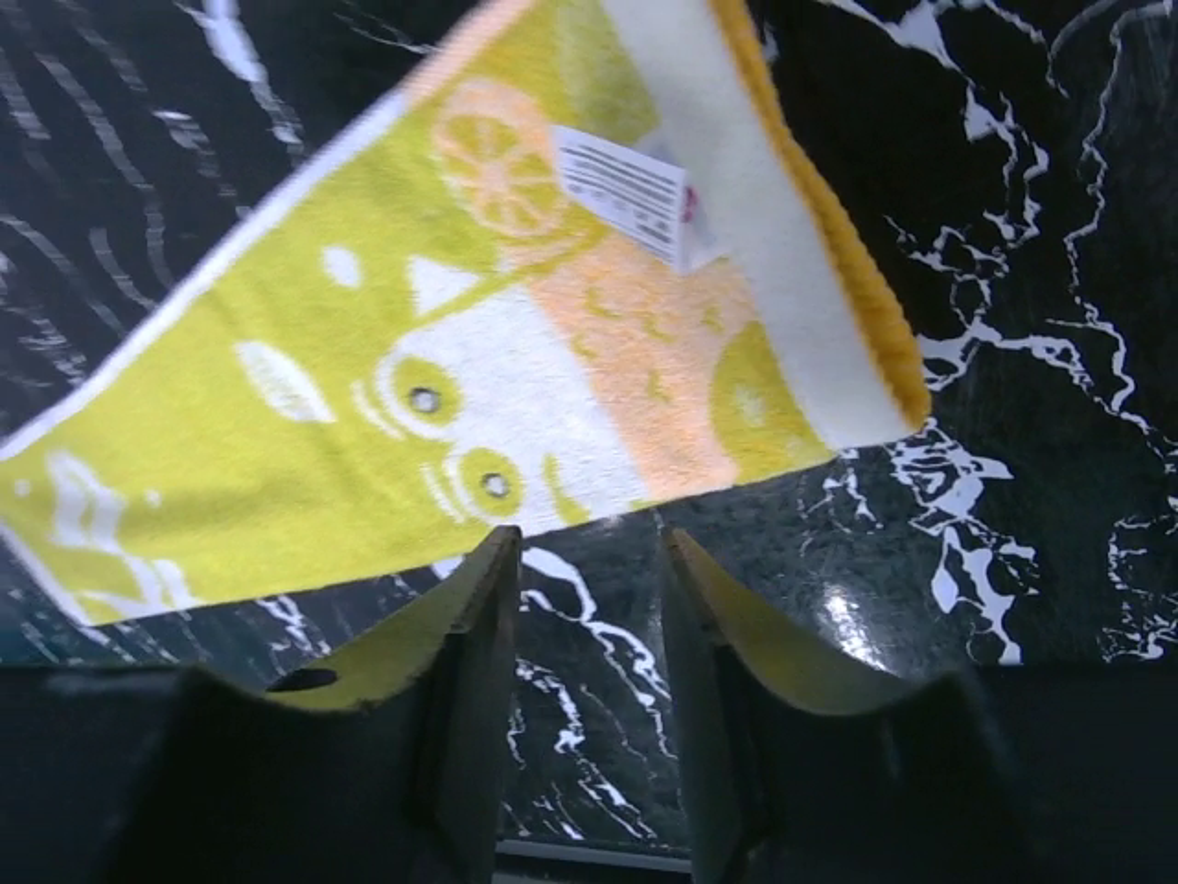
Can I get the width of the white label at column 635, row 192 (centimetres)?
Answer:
1.9 centimetres, roughly.
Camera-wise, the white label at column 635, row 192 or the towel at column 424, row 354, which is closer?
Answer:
I'd say the white label.
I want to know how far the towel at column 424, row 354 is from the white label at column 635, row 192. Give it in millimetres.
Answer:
It's about 94 millimetres.
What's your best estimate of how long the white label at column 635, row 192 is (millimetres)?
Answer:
43 millimetres or so.
